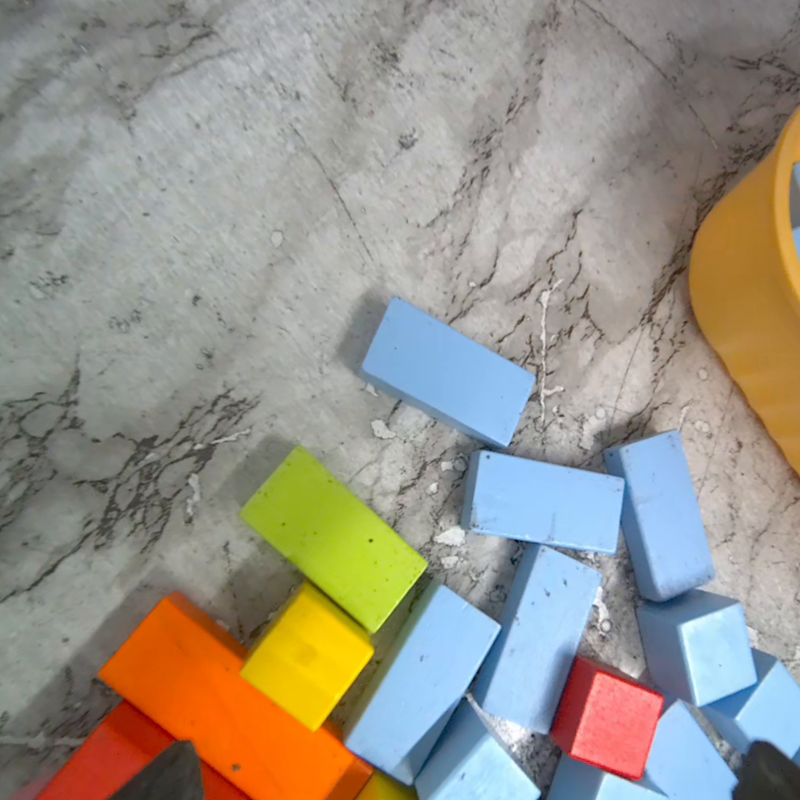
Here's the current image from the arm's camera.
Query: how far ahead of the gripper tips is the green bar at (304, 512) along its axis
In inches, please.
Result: That'd be 4 in.
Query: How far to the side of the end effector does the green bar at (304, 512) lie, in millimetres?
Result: I'd say 50 mm to the left.
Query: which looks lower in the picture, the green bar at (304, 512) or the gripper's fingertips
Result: The gripper's fingertips are lower in the picture.
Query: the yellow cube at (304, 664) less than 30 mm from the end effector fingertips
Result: no
